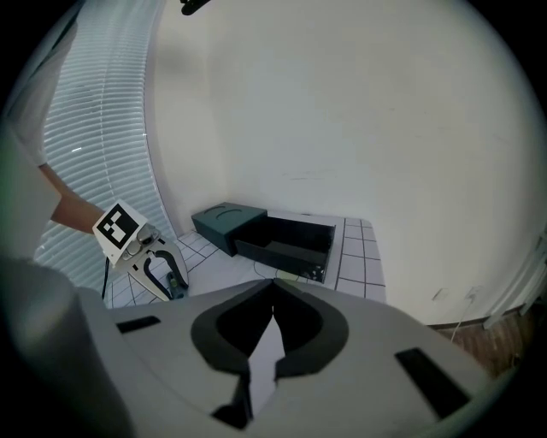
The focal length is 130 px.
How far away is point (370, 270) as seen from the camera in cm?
20.5

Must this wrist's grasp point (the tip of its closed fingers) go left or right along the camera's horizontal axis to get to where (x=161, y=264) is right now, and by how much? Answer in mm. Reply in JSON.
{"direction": "left", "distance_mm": 310}

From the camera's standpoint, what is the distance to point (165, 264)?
0.284 metres

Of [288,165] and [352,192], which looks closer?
[352,192]

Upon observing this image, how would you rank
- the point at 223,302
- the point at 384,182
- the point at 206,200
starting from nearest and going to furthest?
the point at 223,302
the point at 384,182
the point at 206,200

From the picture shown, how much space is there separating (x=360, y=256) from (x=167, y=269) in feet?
1.535

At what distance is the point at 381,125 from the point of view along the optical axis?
240 mm

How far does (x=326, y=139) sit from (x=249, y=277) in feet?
1.356

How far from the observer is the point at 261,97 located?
1.158 ft

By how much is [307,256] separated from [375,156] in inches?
13.02

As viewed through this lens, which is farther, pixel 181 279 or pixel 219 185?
pixel 219 185

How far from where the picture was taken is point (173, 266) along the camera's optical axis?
0.693ft

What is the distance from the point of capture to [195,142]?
43.4 cm

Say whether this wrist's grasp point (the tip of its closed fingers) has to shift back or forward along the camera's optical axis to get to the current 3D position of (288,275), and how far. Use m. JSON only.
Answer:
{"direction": "forward", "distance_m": 0.129}

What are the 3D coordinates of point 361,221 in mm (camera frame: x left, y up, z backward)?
(-276, -11, -363)

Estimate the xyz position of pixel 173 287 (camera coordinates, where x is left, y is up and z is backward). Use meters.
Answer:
(0.202, -0.138, -0.200)

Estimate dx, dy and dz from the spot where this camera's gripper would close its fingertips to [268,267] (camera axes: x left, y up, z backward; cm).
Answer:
(0.5, -5.1, -15.5)

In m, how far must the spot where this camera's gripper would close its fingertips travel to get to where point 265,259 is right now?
0.156

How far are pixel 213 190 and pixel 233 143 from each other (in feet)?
0.734

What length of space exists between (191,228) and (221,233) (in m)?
0.285

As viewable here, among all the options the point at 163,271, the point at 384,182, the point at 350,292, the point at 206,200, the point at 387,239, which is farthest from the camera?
the point at 206,200

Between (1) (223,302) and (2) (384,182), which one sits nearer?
(1) (223,302)

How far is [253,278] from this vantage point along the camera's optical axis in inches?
9.43

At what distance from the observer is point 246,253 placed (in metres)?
0.286

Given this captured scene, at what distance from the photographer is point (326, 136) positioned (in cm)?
32.8

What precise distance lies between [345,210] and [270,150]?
0.330 m

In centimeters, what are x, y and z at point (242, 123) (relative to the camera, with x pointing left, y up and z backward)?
(12.5, 36.5, -43.0)
